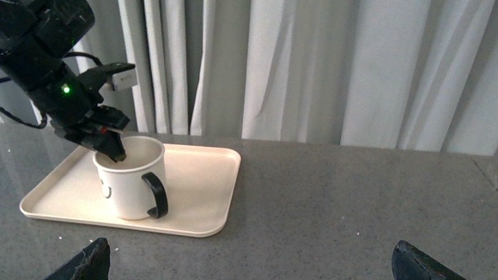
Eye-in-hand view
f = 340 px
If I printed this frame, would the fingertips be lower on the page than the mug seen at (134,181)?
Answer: Yes.
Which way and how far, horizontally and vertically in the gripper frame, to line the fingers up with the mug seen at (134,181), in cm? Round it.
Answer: Move the gripper 12cm left and 15cm down.
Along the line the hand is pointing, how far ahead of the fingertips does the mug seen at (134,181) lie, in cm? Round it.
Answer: It's 29cm.
